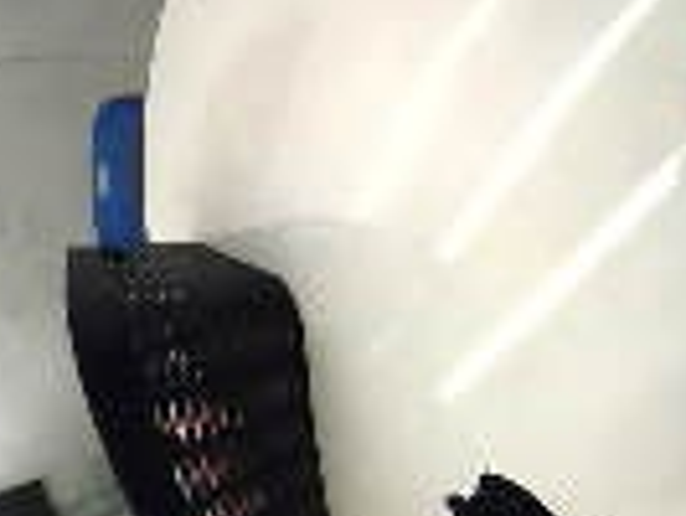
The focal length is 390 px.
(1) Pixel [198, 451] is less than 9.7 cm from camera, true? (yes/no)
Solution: No.
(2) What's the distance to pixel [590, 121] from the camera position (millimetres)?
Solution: 102 mm.
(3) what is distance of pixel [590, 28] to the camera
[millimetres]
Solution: 98 mm.
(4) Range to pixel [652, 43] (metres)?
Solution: 0.082 m.
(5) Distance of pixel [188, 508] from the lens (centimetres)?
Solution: 22.0 cm.
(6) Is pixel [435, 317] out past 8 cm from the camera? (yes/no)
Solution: Yes.
